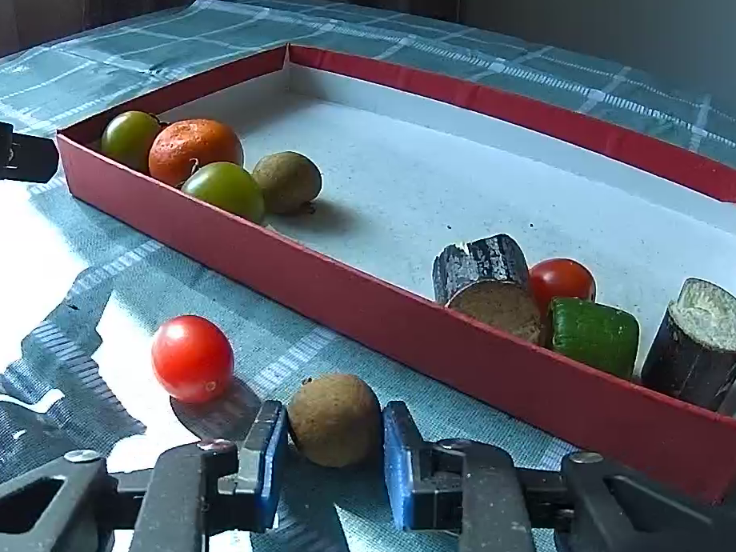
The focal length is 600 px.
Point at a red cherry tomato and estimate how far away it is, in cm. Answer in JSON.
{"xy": [190, 348], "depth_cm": 16.6}
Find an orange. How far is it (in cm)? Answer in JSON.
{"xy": [186, 146], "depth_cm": 25.3}
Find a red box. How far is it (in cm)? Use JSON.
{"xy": [692, 449], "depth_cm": 13.8}
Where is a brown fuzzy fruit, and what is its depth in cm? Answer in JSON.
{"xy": [332, 413], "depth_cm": 13.4}
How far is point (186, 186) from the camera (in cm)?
23.3
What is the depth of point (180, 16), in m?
0.625
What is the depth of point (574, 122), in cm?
30.2
